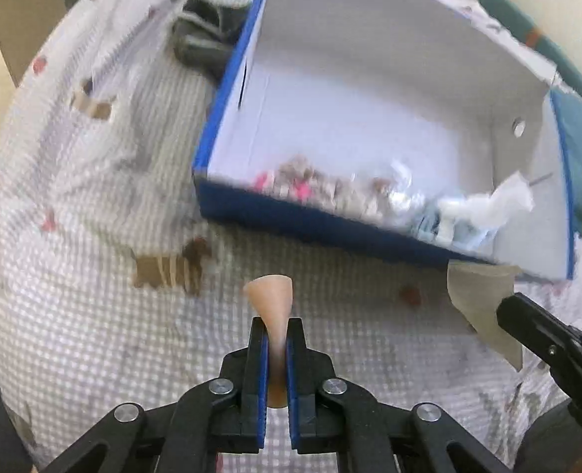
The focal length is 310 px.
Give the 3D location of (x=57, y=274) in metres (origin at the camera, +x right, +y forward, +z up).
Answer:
(-0.178, 0.184, -0.028)

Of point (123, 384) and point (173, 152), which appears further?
point (173, 152)

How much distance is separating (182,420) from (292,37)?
0.349 meters

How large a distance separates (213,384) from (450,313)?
10.45 inches

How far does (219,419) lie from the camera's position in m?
0.070

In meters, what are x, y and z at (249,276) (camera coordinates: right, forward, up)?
(-0.031, 0.227, -0.030)

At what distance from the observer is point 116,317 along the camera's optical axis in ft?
0.619

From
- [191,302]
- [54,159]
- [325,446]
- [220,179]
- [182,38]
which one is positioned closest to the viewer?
[325,446]

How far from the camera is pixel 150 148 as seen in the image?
259 millimetres

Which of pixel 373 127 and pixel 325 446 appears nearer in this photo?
pixel 325 446

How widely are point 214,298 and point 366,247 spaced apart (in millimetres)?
123

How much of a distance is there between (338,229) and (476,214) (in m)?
0.130

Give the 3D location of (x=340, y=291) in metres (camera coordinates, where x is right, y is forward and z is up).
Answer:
(0.042, 0.248, -0.045)

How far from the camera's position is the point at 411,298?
26.7 cm

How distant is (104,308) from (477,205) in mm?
302

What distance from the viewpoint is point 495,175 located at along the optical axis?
331 millimetres

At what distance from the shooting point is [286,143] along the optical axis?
10.81 inches

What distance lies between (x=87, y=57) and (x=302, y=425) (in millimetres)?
386

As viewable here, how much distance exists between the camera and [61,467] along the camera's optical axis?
3.7 cm

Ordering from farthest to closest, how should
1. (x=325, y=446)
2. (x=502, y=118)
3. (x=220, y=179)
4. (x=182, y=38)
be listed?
(x=502, y=118)
(x=182, y=38)
(x=220, y=179)
(x=325, y=446)

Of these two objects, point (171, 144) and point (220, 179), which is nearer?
point (220, 179)

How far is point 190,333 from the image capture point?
188mm

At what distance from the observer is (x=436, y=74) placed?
0.966 feet
